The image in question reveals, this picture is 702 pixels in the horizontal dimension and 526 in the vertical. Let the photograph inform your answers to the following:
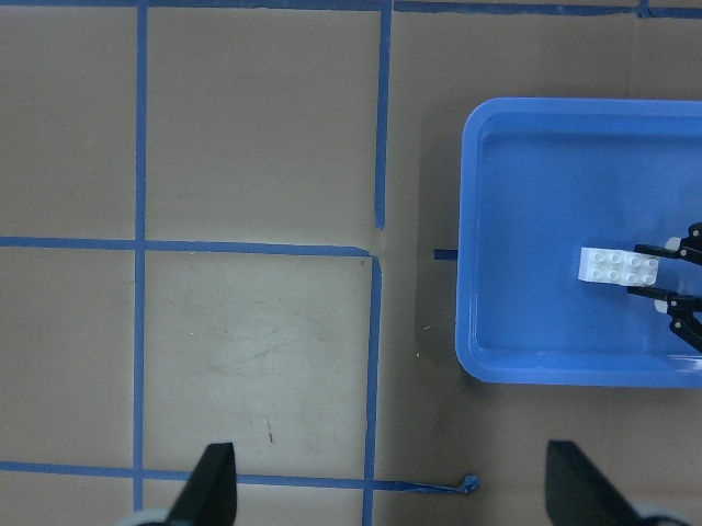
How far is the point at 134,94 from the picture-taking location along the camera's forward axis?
51.0 centimetres

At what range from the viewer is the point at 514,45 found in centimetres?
49.3

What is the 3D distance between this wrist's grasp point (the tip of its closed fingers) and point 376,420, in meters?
0.37

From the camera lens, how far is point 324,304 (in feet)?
1.69

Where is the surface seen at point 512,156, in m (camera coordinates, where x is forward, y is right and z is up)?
(0.498, 0.155, 0.107)

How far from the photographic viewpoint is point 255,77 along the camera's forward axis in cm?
50.5

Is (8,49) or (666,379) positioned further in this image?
(8,49)

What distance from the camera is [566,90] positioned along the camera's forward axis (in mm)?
494

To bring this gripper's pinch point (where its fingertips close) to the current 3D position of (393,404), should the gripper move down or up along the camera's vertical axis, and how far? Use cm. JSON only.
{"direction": "down", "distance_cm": 8.5}

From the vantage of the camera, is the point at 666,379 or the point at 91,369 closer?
the point at 666,379

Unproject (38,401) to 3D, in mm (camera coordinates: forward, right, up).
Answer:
(533, -331, -144)

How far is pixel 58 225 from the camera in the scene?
0.52 m

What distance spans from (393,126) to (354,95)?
0.05 m

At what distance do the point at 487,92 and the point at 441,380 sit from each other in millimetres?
290

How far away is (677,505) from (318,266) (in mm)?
437

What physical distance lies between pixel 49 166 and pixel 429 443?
48.0cm

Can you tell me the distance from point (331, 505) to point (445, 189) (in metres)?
0.34

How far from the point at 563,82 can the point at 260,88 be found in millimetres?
296

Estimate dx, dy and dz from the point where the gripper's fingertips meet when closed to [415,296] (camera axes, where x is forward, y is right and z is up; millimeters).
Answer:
(351, 49, 26)

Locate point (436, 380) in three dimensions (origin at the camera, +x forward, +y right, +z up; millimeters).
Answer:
(515, 83, -117)

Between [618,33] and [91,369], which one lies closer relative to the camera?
[618,33]

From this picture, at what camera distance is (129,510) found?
0.54 metres

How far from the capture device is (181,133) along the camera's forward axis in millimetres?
511

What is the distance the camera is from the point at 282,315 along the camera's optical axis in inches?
20.38

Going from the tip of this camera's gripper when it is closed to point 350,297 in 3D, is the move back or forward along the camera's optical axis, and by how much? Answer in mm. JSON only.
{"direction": "forward", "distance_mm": 354}
